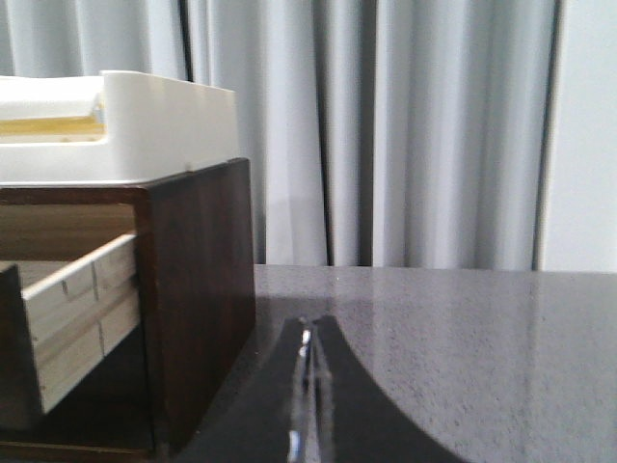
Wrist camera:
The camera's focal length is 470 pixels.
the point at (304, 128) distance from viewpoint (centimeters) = 76
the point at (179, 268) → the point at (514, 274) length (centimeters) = 57
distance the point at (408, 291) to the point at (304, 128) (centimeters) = 30
